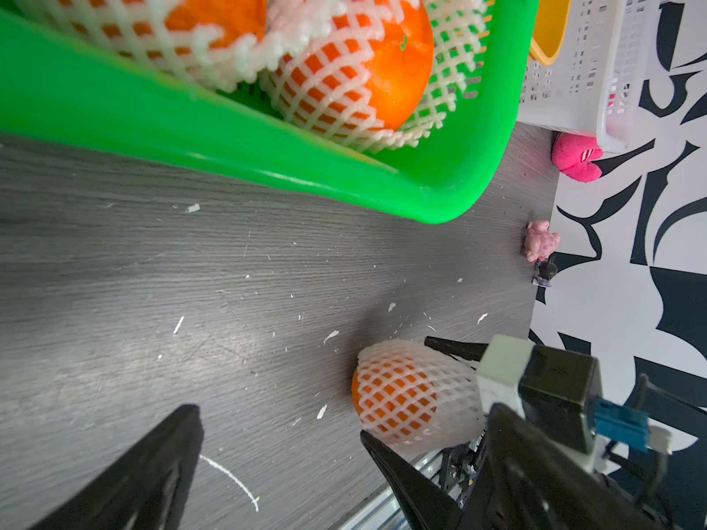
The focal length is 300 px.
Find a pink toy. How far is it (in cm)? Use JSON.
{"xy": [541, 241], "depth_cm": 49.6}
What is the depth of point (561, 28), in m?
0.281
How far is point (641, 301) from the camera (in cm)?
57.1
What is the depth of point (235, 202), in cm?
16.3
